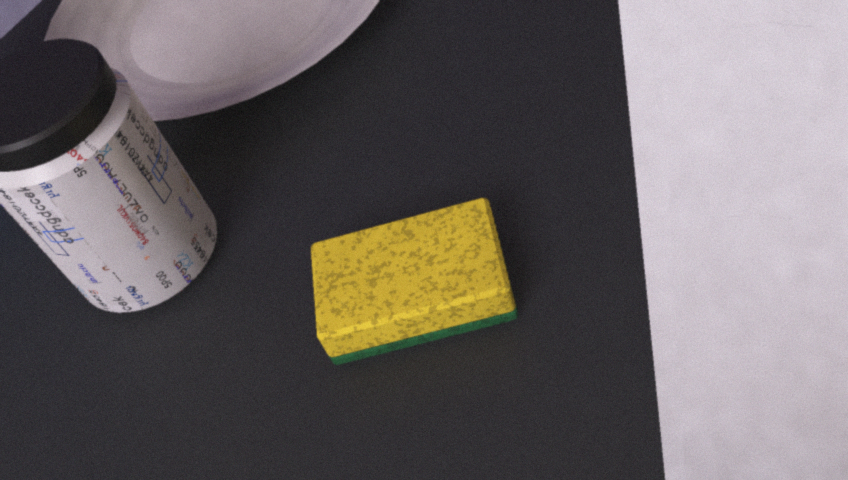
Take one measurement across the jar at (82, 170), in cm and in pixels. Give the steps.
True size ~ 13.6 cm
Edge pixels: (8, 55), (165, 299)
Size in pixels = sqrt((165 - 8)**2 + (299 - 55)**2) = 290 px
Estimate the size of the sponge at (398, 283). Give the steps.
True size ~ 8.8 cm
Edge pixels: (315, 305), (503, 257)
Size in pixels = sqrt((503 - 315)**2 + (305 - 257)**2) = 194 px
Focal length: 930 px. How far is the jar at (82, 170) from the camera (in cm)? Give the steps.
Distance from the camera = focal length * true size / size in pixels = 930 * 13.6 / 290 = 43.6 cm
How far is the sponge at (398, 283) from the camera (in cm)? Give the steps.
Distance from the camera = focal length * true size / size in pixels = 930 * 8.8 / 194 = 42.2 cm
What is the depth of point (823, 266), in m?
0.230
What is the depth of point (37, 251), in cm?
52.5
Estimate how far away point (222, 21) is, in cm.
61.7
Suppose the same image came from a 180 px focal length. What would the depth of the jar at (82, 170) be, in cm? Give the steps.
Distance from the camera = focal length * true size / size in pixels = 180 * 13.6 / 290 = 8.4 cm
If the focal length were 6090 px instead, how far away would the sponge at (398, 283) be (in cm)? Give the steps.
Distance from the camera = focal length * true size / size in pixels = 6090 * 8.8 / 194 = 276.2 cm
